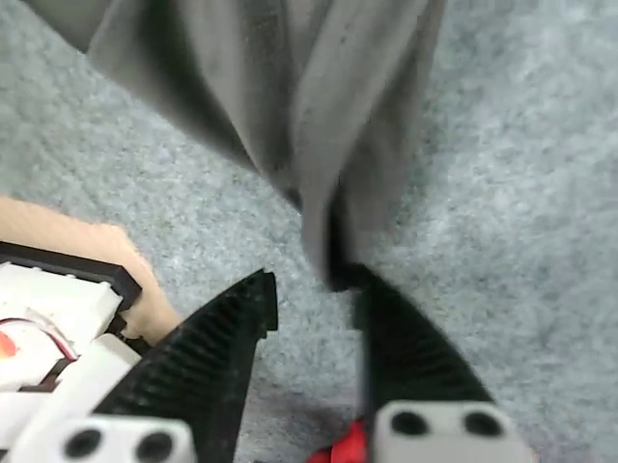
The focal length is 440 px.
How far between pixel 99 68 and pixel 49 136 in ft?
0.116

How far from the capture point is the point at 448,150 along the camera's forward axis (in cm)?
10.6

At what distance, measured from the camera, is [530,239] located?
11.5 cm

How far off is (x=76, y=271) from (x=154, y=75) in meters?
0.090

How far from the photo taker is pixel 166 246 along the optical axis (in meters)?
0.147

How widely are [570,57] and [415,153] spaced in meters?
0.036

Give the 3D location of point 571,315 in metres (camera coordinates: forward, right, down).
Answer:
(0.126, 0.077, 0.026)

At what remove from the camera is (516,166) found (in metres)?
0.104

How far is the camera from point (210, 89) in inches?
4.34

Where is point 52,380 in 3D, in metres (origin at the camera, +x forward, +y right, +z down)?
(0.168, -0.096, 0.059)

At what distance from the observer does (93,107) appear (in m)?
0.122

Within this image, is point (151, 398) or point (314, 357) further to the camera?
point (314, 357)

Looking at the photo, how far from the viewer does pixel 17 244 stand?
0.172 metres

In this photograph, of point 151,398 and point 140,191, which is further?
point 140,191

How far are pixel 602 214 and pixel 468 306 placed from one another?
0.044 m

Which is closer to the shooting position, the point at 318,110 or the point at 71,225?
the point at 318,110

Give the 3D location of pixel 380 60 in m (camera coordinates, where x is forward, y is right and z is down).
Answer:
(0.093, 0.016, -0.035)

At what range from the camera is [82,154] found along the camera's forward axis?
0.134m

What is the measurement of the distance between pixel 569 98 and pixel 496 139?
1.6cm

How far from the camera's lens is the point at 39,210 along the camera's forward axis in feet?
0.509

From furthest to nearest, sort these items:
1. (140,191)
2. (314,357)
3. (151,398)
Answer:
(314,357) > (140,191) > (151,398)

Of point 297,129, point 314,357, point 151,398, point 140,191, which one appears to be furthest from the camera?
point 314,357

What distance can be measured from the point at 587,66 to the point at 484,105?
0.067 ft
